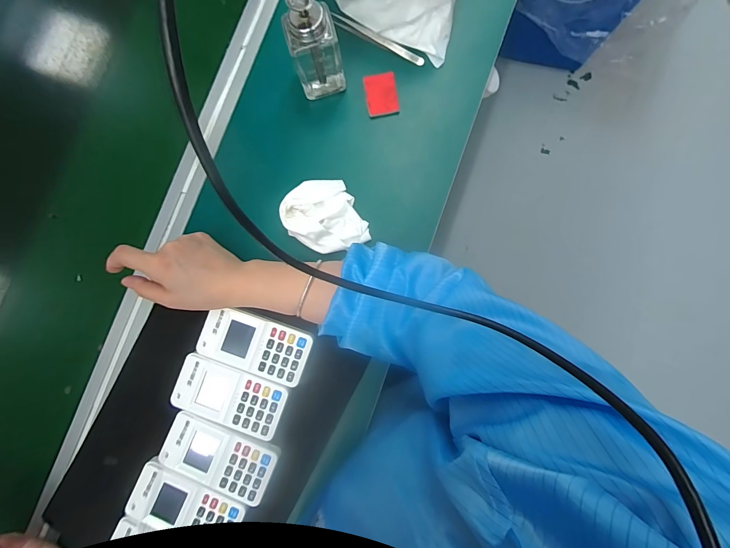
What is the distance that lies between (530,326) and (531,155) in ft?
3.708

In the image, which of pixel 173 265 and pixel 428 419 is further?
pixel 173 265

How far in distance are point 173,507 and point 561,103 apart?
4.854 ft

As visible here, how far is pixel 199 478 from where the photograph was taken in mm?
348

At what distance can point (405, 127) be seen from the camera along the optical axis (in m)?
0.425

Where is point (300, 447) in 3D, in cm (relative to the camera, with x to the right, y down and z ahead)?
(-7.0, 18.8, 36.3)

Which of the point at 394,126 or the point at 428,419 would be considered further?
the point at 394,126

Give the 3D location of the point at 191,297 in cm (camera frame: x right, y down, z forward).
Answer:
(-17.8, 2.4, 34.4)

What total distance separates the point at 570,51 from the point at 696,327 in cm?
98.5

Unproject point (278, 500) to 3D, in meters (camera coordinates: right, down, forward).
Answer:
(-0.089, 0.234, 0.346)

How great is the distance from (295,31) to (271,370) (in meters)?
0.359

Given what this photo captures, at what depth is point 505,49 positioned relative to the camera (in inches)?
45.99

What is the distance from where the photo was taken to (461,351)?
0.877 feet

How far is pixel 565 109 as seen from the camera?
1.181 meters

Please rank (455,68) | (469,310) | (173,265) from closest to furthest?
(469,310)
(173,265)
(455,68)

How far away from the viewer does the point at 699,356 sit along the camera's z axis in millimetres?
1099

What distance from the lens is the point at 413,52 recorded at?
428 mm

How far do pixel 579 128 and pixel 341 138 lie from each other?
118.6 centimetres

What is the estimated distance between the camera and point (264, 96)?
17.18 inches

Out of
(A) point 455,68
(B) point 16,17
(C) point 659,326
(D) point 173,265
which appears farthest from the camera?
(C) point 659,326

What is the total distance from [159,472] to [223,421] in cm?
8.0

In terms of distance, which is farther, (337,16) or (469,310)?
(337,16)

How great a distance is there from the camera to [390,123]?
0.426 m
